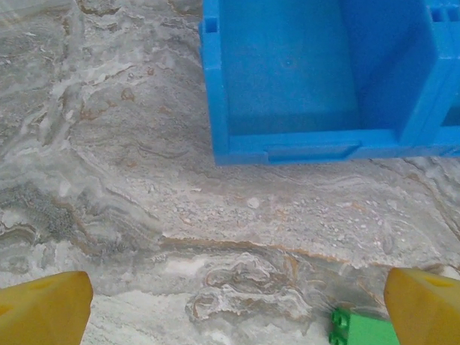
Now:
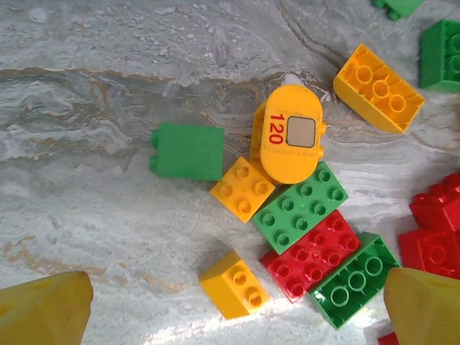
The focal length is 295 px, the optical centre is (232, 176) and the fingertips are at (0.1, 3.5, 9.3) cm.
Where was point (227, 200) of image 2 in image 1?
out of view
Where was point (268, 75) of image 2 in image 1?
[428, 265]
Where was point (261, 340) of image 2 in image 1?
out of view
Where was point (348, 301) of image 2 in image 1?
out of view
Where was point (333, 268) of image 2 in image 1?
out of view
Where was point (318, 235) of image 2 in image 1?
out of view
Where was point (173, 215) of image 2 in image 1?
out of view
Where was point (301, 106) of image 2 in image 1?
out of view
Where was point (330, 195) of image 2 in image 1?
out of view
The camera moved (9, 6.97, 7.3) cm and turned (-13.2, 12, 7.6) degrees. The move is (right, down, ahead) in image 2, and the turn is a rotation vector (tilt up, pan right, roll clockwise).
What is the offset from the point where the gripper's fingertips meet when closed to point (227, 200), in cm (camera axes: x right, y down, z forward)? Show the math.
Same point in image 1: out of view, so can't triangulate
Estimated depth: about 18.8 cm
Right of the camera = (x - centre x) * depth / focal length = (227 - 232) * 18.8 / 295 = -0.3 cm
Down from the camera = (y - centre y) * depth / focal length = (200 - 176) * 18.8 / 295 = 1.5 cm
Offset = (right, down, depth) - fingertips = (-0.3, 1.5, 18.8) - (0.1, 3.5, 9.3) = (-0.4, -2.0, 9.5) cm
Is that point where the fingertips would close? no
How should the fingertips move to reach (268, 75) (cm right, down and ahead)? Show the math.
Same point in image 1: (428, 265)
Lens distortion: small
Without the rotation = (428, 265) rotated by (13.2, -12, -7.6) degrees = (349, 170)
Disparity in y = 170 - 75 = 95 px
Pixels from centre = 170 - 176 = -6 px
Depth = (focal length * move down - pixels from centre * move ahead) / disparity = (295 * 6.97 - (-6) * 7.3) / 95 = (2056.15 - (-43.8)) / 95 = 2099.95 / 95 = 22.1 cm
Right of the camera = (x - centre x) * depth / focal length = (268 - 232) * 22.1 / 295 = 2.7 cm
Down from the camera = (y - centre y) * depth / focal length = (75 - 176) * 22.1 / 295 = -7.6 cm
Offset = (right, down, depth) - fingertips = (2.7, -7.6, 22.1) - (0.1, 3.5, 9.3) = (2.6, -11.1, 12.8) cm
Is that point where the fingertips would close? no
